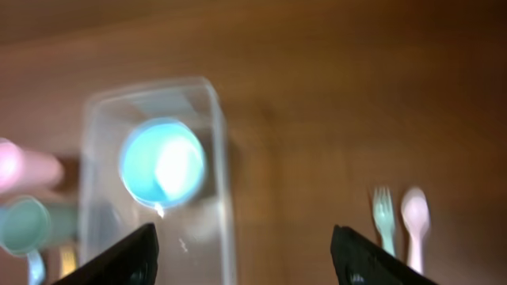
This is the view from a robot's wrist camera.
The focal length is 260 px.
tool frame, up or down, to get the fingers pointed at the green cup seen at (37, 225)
down

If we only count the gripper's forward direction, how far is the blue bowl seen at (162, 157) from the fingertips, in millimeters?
279 mm

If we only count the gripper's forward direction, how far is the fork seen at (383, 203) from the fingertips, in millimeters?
221 mm

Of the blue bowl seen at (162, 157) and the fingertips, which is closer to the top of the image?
the blue bowl seen at (162, 157)

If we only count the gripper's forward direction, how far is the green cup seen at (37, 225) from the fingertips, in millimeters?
213 mm

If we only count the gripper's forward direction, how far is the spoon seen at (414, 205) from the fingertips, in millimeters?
211 mm

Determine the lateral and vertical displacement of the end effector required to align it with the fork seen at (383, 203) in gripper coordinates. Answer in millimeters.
184 mm right, 157 mm down

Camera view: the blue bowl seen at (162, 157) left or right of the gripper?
left

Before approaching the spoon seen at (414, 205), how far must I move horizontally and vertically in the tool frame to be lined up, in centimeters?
22.2 cm right, 15.3 cm down

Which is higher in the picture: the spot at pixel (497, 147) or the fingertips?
the spot at pixel (497, 147)

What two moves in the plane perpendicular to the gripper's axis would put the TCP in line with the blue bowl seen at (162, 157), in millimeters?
139 mm left, 117 mm down

